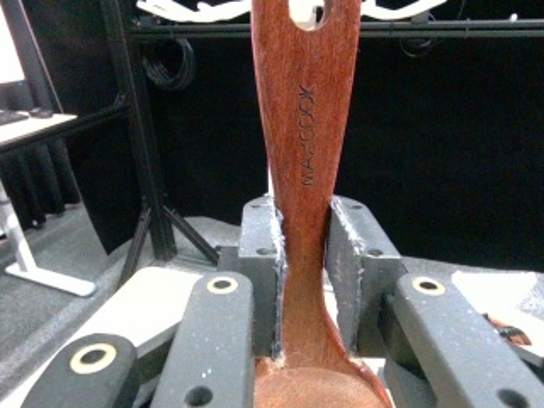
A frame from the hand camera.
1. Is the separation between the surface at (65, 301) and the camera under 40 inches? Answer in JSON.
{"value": false}
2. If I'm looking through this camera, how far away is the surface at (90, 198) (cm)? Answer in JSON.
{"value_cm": 154.7}
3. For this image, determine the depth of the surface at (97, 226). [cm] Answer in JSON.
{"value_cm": 160.6}
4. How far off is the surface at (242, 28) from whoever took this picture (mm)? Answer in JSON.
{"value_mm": 1227}
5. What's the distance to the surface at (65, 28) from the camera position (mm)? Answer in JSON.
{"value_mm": 1340}
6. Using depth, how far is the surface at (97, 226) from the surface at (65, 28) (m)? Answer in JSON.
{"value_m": 0.792}
